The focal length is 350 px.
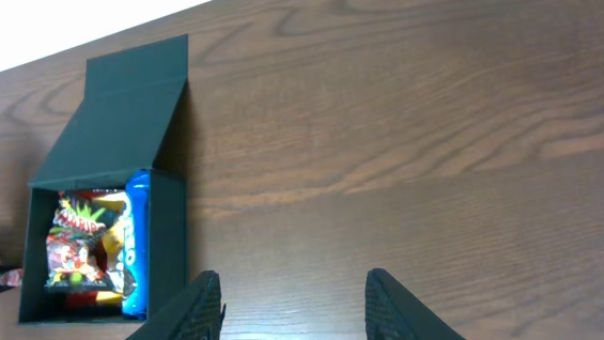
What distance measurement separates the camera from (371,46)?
473 mm

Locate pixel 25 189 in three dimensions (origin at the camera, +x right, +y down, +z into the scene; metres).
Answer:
(-0.473, 0.034, 0.570)

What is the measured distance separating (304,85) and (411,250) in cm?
25.8

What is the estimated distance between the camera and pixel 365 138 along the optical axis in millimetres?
449

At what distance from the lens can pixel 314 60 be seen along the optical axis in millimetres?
489

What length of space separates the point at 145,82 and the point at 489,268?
0.545 meters

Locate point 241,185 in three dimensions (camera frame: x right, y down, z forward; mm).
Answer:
(-84, 21, 477)

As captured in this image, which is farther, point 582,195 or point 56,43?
point 56,43

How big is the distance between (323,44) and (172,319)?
1.557ft

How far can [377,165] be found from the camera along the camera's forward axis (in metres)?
0.439

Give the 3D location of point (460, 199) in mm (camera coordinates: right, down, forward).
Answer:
(183, 34, 408)

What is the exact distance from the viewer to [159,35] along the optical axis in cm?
56.9

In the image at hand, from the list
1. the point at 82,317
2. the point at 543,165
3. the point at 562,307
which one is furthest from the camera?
the point at 82,317

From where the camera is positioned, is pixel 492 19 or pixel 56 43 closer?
pixel 492 19

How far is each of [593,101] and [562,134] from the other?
50mm

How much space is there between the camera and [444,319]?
1.267 ft

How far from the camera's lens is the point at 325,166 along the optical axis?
45.4 cm

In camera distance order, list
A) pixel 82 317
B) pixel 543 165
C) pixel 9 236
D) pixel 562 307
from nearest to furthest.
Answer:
pixel 562 307, pixel 543 165, pixel 82 317, pixel 9 236

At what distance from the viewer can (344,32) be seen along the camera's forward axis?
1.599 ft

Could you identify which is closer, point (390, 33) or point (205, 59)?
point (390, 33)

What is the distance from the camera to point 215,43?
537 millimetres

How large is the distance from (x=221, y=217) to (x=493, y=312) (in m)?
0.341

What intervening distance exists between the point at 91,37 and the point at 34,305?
45.3 cm
